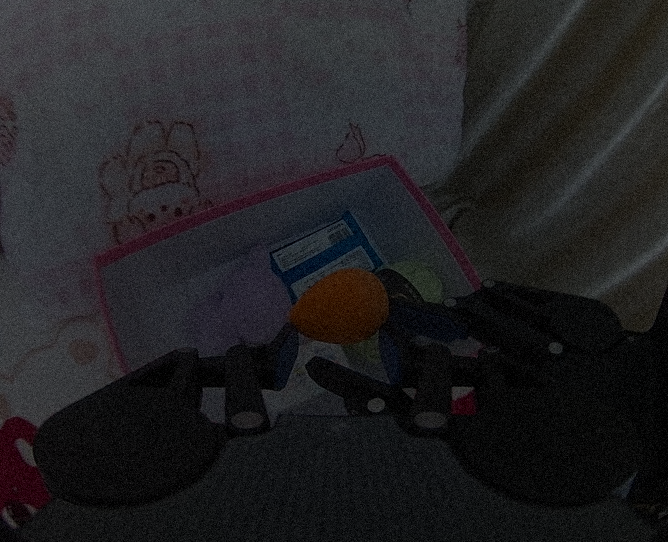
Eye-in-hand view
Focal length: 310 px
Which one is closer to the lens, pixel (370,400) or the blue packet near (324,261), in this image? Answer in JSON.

{"estimate": "pixel (370,400)"}

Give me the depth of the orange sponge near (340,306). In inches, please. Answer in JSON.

{"estimate_in": 5.7}

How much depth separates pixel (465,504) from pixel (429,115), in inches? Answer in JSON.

{"estimate_in": 13.0}

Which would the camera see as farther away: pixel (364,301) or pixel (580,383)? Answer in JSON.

{"estimate": "pixel (364,301)"}

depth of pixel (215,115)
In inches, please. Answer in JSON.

{"estimate_in": 9.3}

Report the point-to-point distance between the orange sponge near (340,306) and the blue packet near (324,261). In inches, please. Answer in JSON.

{"estimate_in": 7.3}

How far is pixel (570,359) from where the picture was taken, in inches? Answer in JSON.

{"estimate_in": 4.1}

